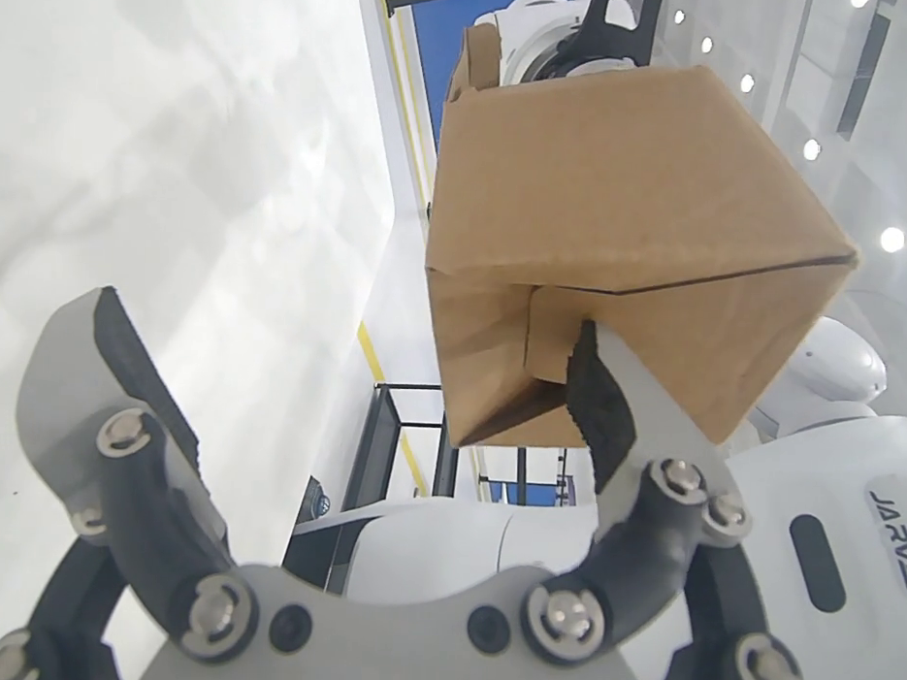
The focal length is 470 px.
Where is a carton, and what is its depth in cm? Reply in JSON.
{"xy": [628, 218], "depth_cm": 9.4}
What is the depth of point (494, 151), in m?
0.118
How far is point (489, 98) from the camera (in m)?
0.137
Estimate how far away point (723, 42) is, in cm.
519.8
